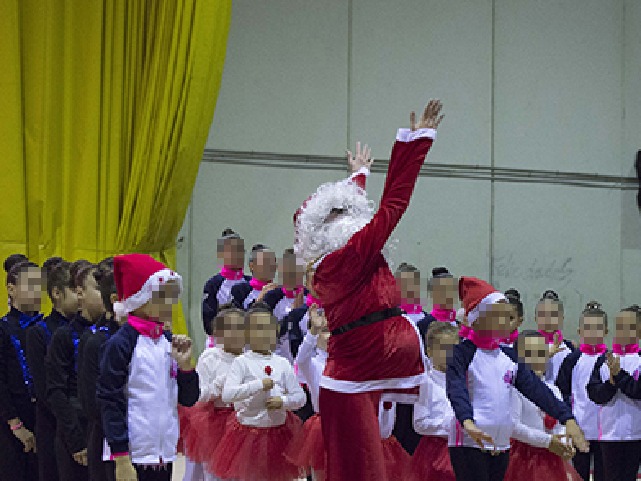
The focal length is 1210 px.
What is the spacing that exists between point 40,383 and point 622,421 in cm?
355

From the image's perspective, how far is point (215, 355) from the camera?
6812 millimetres

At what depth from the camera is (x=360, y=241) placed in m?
4.99

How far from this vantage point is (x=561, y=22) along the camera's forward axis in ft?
46.0

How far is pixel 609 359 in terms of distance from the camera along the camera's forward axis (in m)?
6.90

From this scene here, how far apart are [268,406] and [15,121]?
6.04 metres

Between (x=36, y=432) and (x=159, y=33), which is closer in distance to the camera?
(x=36, y=432)

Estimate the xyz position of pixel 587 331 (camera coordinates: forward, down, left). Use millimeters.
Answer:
(7476, 568, -1676)

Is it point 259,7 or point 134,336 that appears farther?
point 259,7

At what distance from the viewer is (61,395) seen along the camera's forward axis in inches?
201

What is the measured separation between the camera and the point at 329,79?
12.9 meters

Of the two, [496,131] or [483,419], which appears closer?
[483,419]

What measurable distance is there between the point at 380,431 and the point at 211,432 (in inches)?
58.1

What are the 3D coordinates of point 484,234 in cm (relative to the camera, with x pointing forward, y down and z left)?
(1349, -6, -185)

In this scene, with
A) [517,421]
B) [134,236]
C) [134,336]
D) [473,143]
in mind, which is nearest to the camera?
[134,336]

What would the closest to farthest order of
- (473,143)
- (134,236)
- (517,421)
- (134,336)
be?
(134,336) < (517,421) < (134,236) < (473,143)

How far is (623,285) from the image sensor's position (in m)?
14.1

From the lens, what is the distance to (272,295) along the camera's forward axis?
27.8 feet

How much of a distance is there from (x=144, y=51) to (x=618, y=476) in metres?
6.51

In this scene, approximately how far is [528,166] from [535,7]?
1.84m

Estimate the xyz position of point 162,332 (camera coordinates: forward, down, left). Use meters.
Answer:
(4.65, 0.35, 0.60)

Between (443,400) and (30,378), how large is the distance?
199cm

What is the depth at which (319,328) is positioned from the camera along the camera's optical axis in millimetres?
6302
